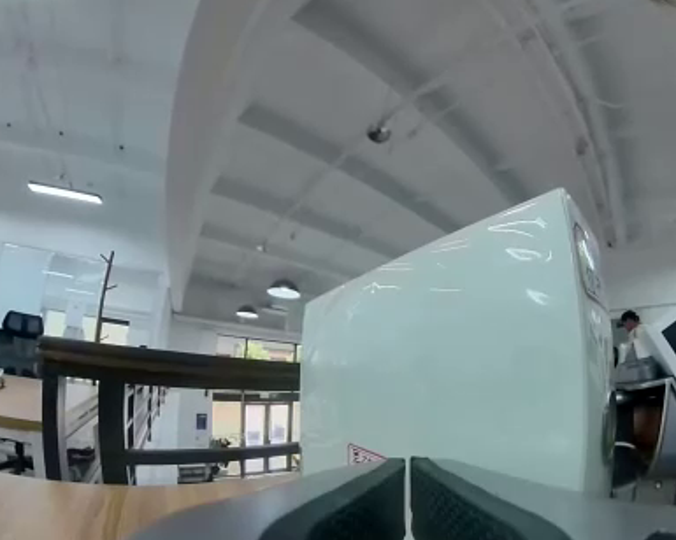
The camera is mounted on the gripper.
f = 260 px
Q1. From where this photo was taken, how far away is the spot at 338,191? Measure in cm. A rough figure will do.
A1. It's roughly 443cm from the lens.

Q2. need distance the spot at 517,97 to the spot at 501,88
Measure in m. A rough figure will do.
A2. Looks like 0.20m.

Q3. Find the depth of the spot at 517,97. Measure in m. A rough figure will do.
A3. Looks like 2.20m.

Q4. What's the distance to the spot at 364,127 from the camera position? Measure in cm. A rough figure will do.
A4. Somewhere near 320cm.

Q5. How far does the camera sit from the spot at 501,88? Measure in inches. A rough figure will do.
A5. The depth is 86in.

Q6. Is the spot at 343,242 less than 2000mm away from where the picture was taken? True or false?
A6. False

